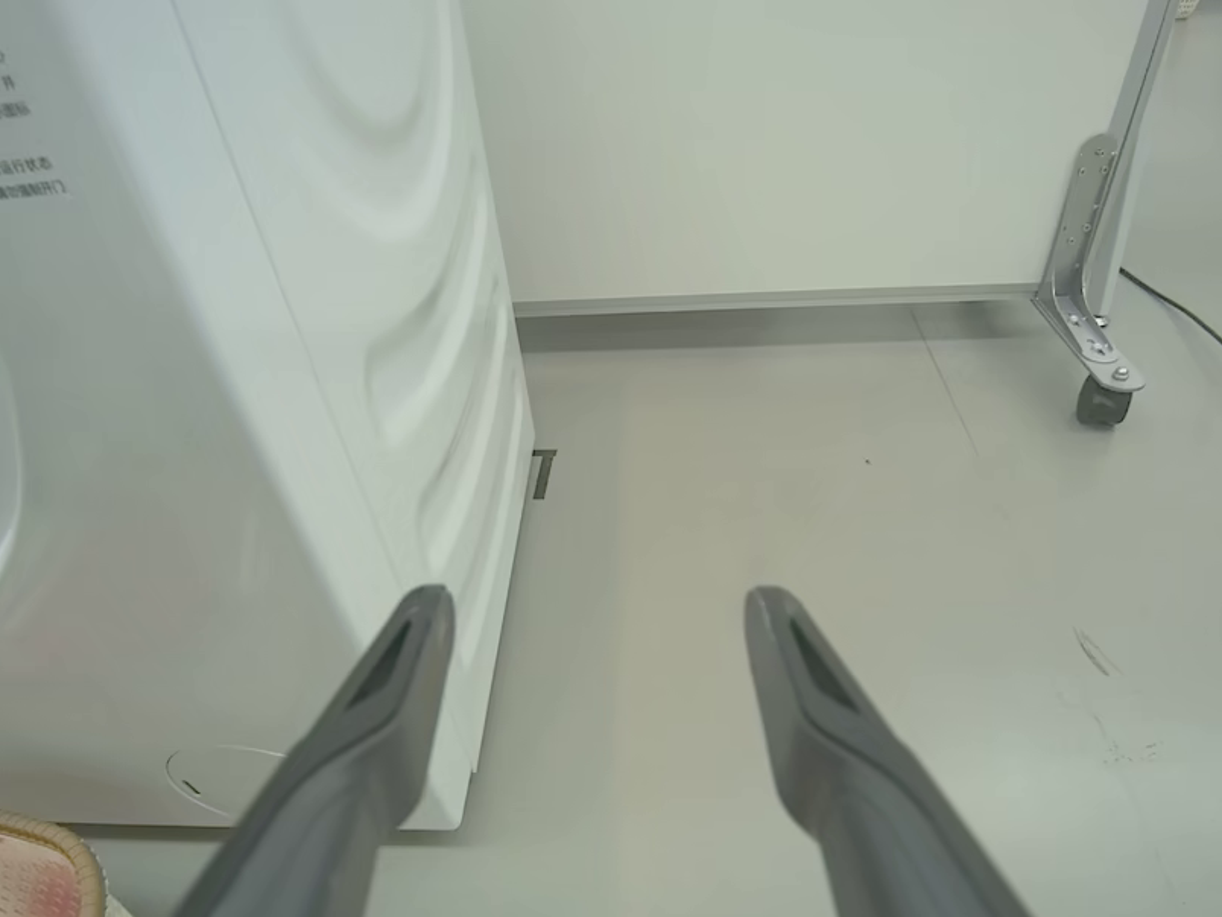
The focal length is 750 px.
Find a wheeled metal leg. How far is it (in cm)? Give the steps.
Pixel: (1113, 379)
Edges: (1071, 177), (1098, 425)
Apparent size = sqrt((1098 - 1071)**2 + (425 - 177)**2) = 249 px
Actual size ~ 24.7 cm
Distance = focal length * actual size / apparent size = 750 * 24.7 / 249 = 74.4 cm
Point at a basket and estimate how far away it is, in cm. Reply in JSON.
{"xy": [26, 870], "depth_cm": 36.9}
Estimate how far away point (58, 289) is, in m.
0.207
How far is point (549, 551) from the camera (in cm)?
65.8
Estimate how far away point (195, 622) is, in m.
0.314
